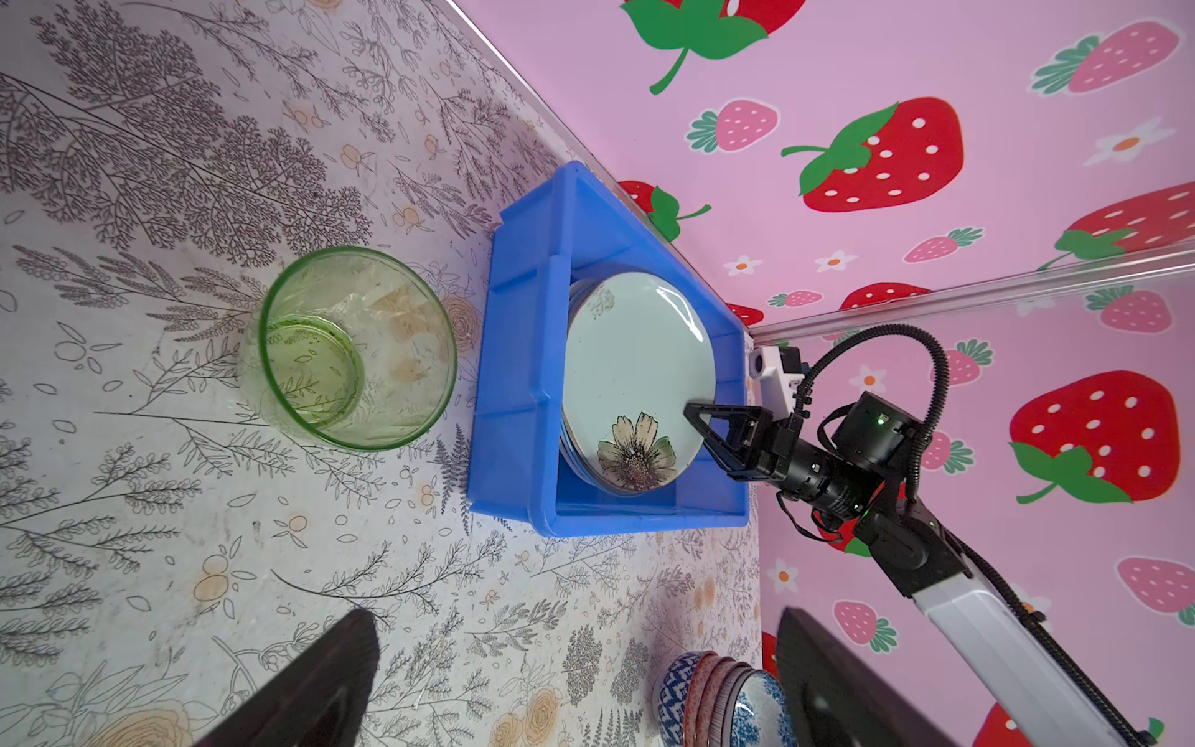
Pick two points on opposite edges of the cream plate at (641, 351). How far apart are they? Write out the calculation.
True span ≈ 20.1 cm
Edge pixels: (633, 493), (645, 273)
Apparent span = √((645 - 633)² + (493 - 273)²) = 220 px
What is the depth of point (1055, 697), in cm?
34.7
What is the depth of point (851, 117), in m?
0.461
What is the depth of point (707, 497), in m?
0.538
